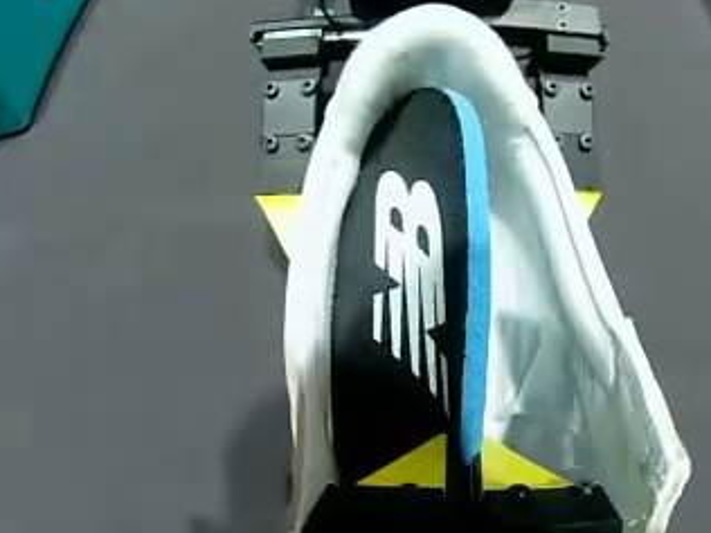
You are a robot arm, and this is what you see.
Q1. In the actual world, the black insole at pixel (401, 291) is how far from the surface at (372, 43) (meters)?
A1. 0.059 m

Q2. I want to know how far the surface at (237, 327) is from the camera. In meters, please.
A2. 0.206 m

Q3. What distance separates the surface at (237, 327) from the surface at (561, 84) (meters)?
A3. 0.165 m

Q4. How far is the black insole at pixel (401, 291) from me, looking through this camera (meters)?
A4. 0.109 m

Q5. Does the surface at (365, 57) or the surface at (586, 73) sit farther from the camera?
A5. the surface at (586, 73)

Q6. Let me know the depth of the surface at (84, 239). In meters, please.
A6. 0.228 m

Q7. The surface at (372, 43) or the surface at (325, 3), which one's closer?
A7. the surface at (372, 43)

Q8. distance the surface at (84, 239) and the surface at (365, 57)
In meters, please.
A8. 0.196 m

